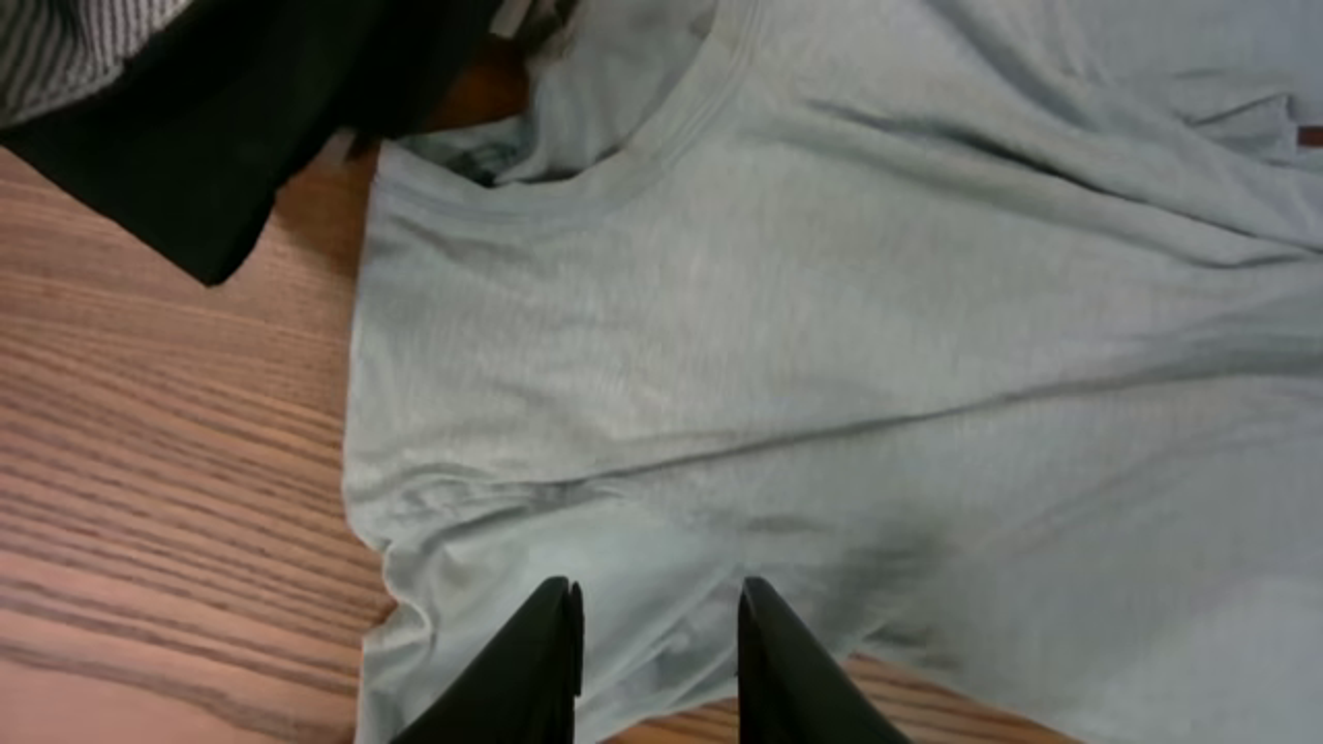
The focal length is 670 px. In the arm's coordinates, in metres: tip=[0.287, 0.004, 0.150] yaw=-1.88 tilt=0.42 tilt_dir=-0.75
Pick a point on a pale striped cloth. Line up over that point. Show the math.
Pale striped cloth: at (71, 40)
Spot straight below the gripper: (579, 429)
Error right in the image ≈ -0.092 m
Error up in the image ≈ 0.087 m
Image right, in the arm's axes = (cos(yaw), sin(yaw)) = (cos(-1.88), sin(-1.88)) = (-0.304, -0.953)
Image up, in the arm's axes = (-sin(yaw), cos(yaw)) = (0.953, -0.304)
Move = error right × image right + error up × image up = -0.092 × (-0.304, -0.953) + 0.087 × (0.953, -0.304) = (0.111, 0.061) m
Target = tip + move = (0.287, 0.004) + (0.111, 0.061) = (0.398, 0.065) m
Distance to move = √(0.111² + 0.061²) = 0.127 m
Lined up before moving (within 0.02 m)? 0.127 ≥ 0.02, so no
